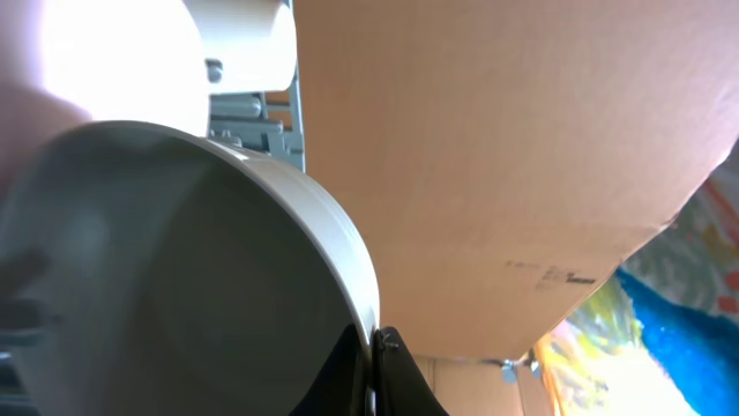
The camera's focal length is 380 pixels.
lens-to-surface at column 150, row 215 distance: 125 mm
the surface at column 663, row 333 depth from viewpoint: 1529 mm
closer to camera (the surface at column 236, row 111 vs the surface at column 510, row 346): the surface at column 236, row 111
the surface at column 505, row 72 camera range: 533 mm
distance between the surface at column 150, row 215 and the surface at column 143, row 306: 34 mm
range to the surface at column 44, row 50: 102 mm
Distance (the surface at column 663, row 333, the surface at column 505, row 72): 1588 mm
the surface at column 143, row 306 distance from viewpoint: 132 mm
